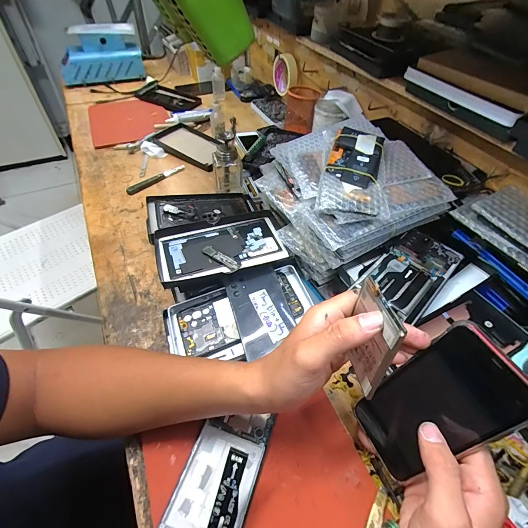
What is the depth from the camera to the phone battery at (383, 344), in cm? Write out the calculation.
Edges: (379, 292), (365, 397)
True size parallel to the image plane ≈ 8.5 cm
Apparent size = √((379 - 365)² + (397 - 292)²) = 106 px
Focal length ≈ 300 px
Depth = focal length · true size / apparent size = 300 · 8.5 / 106 = 24.1 cm
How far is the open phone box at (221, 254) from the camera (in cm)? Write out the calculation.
Edges: (155, 262), (278, 235)
True size parallel to the image plane ≈ 18.4 cm
Apparent size = √((278 - 155)² + (262 - 235)²) = 126 px
Depth = focal length · true size / apparent size = 300 · 18.4 / 126 = 43.8 cm
